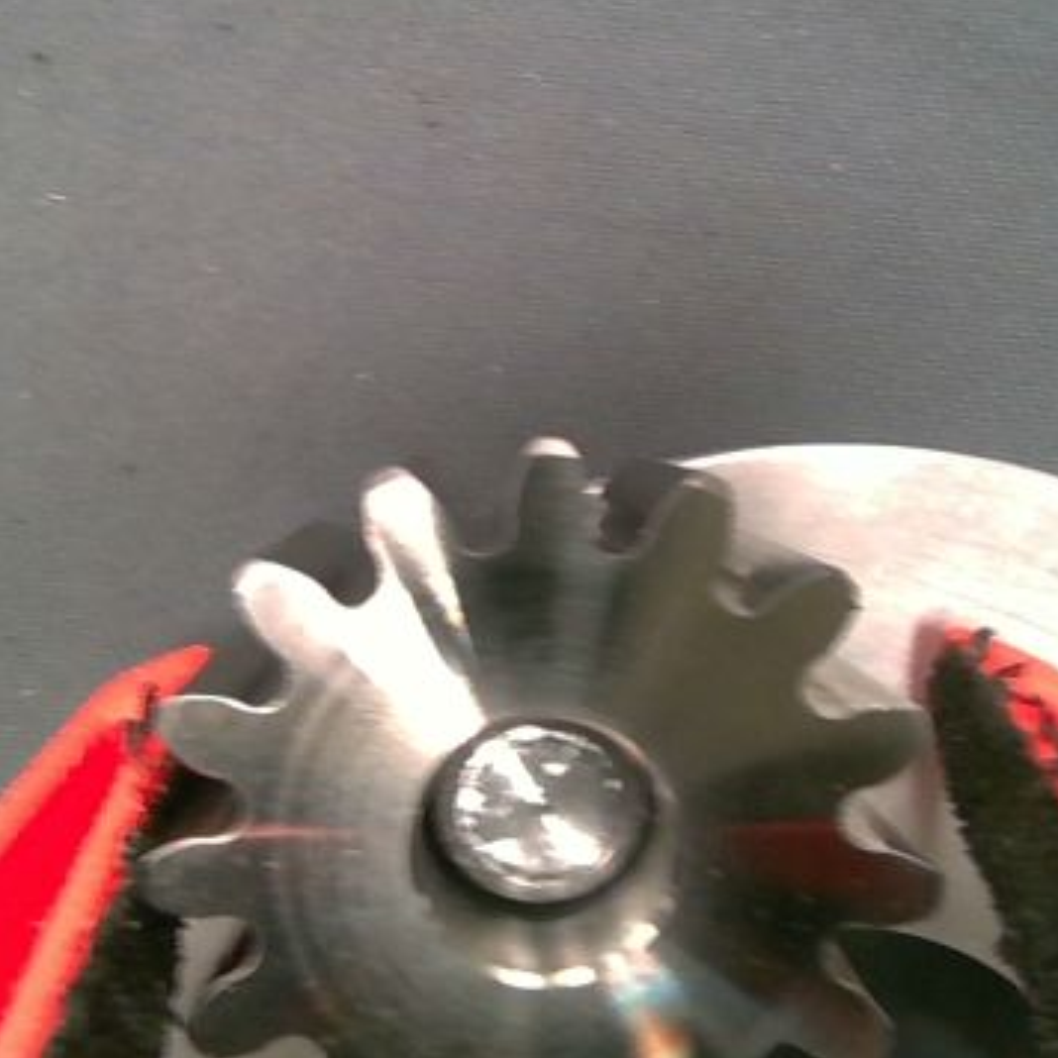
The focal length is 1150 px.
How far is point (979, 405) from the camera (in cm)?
10.8
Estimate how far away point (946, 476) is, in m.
0.102
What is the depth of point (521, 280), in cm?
10.7
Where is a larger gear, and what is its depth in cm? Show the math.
Location: (539, 860)
Endpoints: (223, 778), (892, 773)
Size in the image = √((892 − 223)² + (778 − 773)²) = 669 px
True size ≈ 4.2 cm
Depth = focal length × true size / size in the image = 1150 × 4.2 / 669 = 7.2 cm
